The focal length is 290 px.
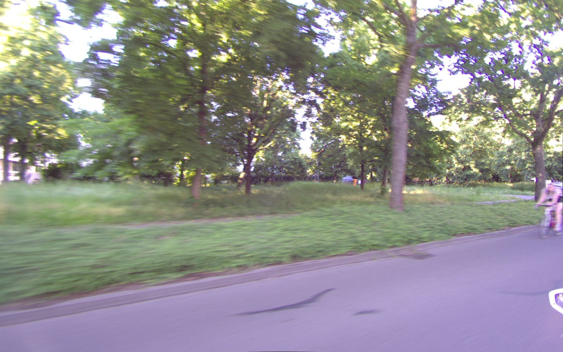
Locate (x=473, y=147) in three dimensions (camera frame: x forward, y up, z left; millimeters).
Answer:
(38291, 3849, -25115)

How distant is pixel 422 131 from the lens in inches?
697

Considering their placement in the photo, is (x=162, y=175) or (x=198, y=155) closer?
(x=198, y=155)

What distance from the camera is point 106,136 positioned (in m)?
9.50

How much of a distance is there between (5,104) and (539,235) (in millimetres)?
24773

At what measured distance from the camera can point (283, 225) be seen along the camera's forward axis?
650 centimetres

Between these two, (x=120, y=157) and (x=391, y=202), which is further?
(x=120, y=157)

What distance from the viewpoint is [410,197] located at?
670 inches

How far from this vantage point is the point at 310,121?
64.6 ft

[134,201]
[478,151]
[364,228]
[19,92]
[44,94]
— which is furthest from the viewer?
[478,151]

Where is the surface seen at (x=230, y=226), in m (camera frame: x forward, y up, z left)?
(6.50, -1.04, 1.19)

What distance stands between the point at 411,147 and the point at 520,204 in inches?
254

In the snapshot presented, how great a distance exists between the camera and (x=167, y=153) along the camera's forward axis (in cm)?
958

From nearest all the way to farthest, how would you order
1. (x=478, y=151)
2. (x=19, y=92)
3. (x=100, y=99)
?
(x=100, y=99), (x=19, y=92), (x=478, y=151)

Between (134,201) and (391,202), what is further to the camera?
(134,201)

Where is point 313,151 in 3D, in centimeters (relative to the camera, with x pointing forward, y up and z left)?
(4122, 362, -434)

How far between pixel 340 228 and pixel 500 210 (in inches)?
317

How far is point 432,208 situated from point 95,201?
11651 mm

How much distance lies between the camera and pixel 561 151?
1107 inches

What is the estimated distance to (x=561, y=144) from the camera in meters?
28.6

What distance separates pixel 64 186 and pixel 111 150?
6.38m

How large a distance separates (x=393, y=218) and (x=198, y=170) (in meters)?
7.47

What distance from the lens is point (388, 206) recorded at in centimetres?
882
